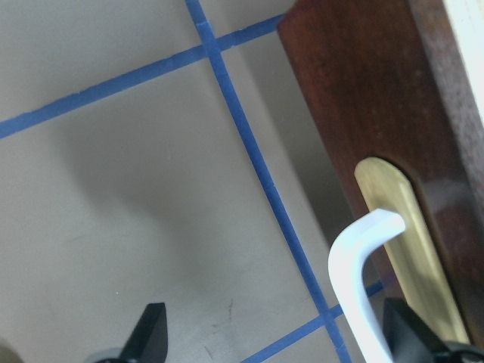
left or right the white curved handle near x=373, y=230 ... right
